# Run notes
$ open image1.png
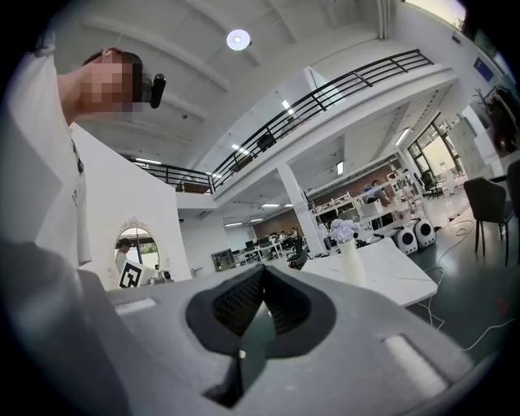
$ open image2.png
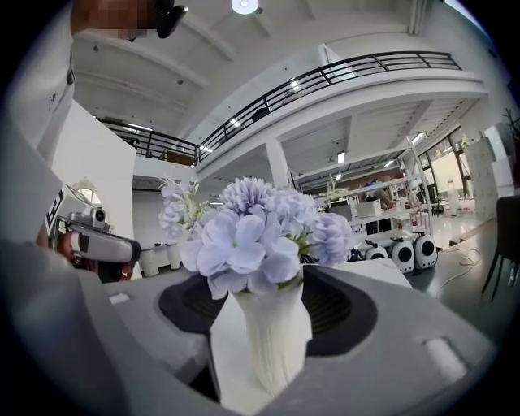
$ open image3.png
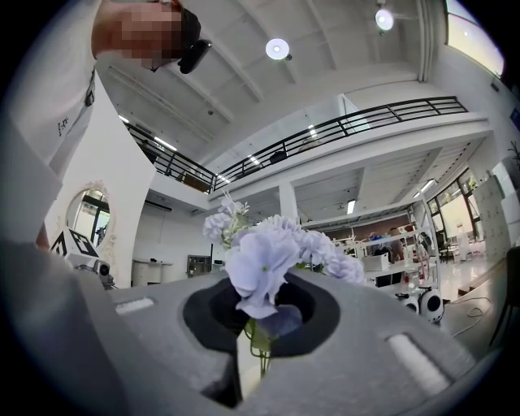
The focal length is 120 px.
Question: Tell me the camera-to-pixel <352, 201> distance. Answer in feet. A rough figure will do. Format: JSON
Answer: {"value_ft": 9}

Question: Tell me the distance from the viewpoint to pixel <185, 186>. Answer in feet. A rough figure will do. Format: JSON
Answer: {"value_ft": 10}

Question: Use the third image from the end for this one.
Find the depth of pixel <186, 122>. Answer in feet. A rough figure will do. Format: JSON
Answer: {"value_ft": 13}

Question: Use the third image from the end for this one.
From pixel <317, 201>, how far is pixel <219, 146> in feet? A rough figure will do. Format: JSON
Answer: {"value_ft": 19}

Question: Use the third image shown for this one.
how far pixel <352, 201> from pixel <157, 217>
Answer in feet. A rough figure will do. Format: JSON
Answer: {"value_ft": 18}

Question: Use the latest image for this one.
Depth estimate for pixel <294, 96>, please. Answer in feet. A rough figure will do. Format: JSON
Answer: {"value_ft": 10}

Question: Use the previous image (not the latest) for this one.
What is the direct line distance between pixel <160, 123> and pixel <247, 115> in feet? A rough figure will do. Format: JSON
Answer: {"value_ft": 15}

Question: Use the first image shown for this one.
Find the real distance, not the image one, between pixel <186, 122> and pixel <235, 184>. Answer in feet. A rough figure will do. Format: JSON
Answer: {"value_ft": 12}

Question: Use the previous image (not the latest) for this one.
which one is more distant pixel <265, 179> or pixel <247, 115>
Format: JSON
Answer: {"value": "pixel <265, 179>"}

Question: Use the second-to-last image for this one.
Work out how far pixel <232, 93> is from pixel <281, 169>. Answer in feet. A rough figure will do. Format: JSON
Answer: {"value_ft": 10}

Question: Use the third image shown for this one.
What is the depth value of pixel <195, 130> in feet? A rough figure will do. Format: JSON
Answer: {"value_ft": 14}

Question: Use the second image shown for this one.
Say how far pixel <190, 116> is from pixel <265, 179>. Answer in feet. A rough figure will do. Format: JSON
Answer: {"value_ft": 13}

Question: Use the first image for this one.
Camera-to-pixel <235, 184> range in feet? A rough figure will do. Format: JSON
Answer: {"value_ft": 10}

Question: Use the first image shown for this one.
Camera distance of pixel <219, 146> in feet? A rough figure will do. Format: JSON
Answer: {"value_ft": 19}

